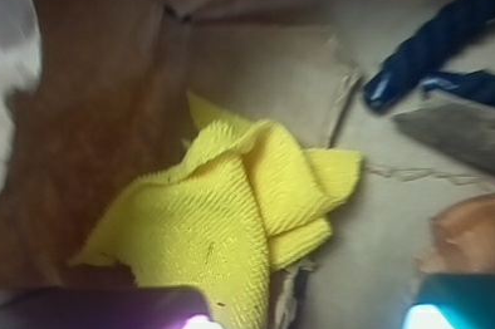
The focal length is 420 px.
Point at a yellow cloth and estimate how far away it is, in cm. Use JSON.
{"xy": [228, 217], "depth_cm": 15.6}
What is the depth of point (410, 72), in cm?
16.3
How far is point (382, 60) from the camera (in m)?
0.17
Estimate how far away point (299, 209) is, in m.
0.16
